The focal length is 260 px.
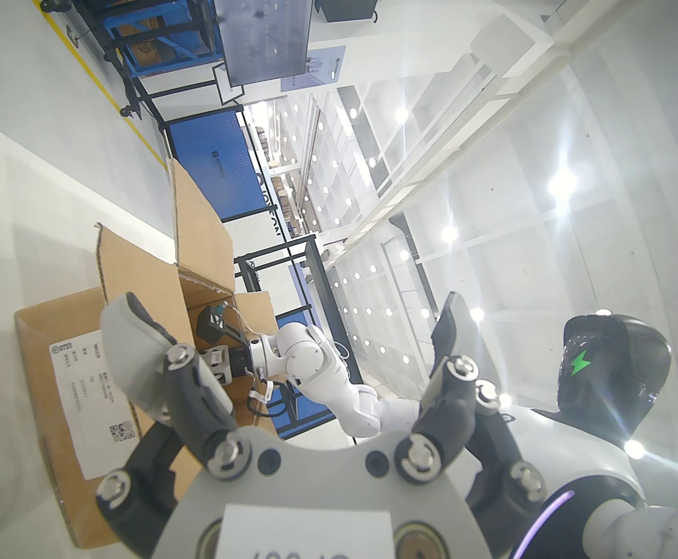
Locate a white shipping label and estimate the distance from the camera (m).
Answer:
(92, 392), 0.202 m

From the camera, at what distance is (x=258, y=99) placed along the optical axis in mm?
3178

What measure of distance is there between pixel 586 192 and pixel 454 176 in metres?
2.17

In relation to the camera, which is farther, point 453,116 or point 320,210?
point 320,210

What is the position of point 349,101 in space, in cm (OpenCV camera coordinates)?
(53.6, -386.0, 523.0)

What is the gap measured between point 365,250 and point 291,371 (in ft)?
22.60

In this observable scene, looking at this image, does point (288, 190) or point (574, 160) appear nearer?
point (574, 160)

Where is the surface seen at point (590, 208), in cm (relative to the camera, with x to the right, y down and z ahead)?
(426.9, -121.3, 375.3)

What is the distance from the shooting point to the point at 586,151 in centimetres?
354.6

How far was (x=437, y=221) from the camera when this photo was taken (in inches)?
220.94

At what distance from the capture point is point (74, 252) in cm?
32.3

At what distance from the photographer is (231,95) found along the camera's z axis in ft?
8.72

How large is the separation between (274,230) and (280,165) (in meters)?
3.45

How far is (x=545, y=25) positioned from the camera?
2.67m

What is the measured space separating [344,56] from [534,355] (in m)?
5.85

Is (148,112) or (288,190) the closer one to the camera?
(148,112)

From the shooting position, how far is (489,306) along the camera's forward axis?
5.11 meters

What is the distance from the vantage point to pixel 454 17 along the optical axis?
9.399ft
